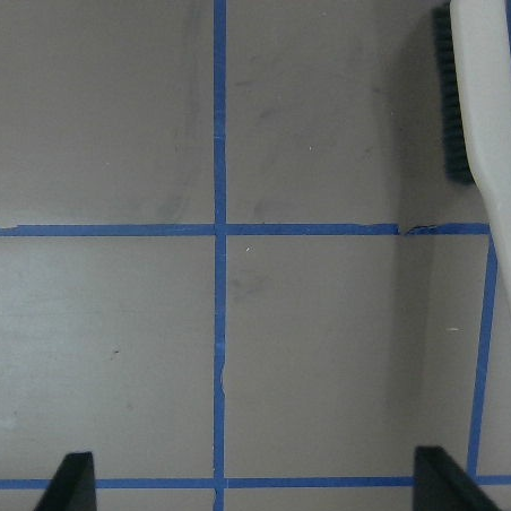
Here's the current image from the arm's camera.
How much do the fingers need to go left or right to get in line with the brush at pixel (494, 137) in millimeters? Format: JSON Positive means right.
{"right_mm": 198}
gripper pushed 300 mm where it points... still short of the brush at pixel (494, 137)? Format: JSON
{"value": false}
